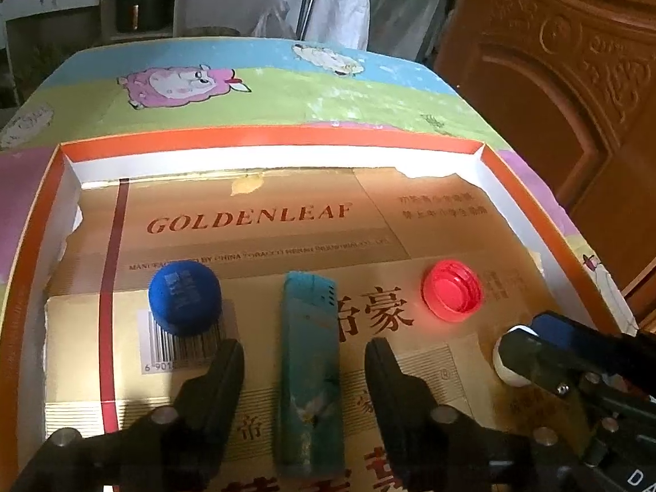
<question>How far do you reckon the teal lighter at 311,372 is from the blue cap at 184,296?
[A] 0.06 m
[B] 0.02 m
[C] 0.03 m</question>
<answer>A</answer>
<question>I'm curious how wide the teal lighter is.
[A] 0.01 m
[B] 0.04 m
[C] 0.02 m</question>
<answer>C</answer>
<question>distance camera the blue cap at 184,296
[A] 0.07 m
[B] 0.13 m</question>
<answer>B</answer>
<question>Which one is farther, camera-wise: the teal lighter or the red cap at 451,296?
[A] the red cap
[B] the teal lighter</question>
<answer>A</answer>
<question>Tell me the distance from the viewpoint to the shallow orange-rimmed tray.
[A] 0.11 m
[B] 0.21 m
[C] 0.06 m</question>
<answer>A</answer>
